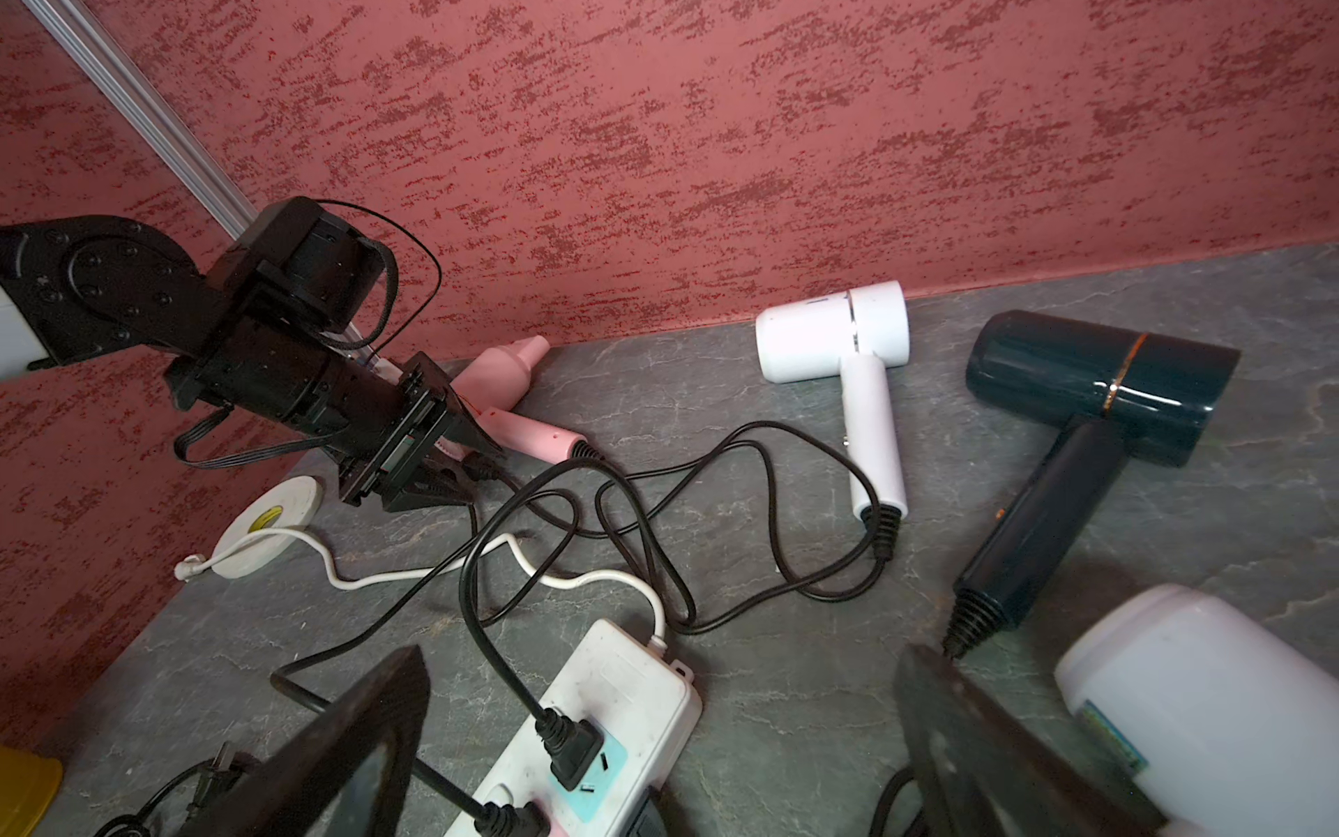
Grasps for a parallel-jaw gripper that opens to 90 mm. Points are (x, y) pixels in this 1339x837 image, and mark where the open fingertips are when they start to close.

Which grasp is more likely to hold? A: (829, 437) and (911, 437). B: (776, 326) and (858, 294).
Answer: A

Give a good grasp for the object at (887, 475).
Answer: [[817, 425], [917, 394]]

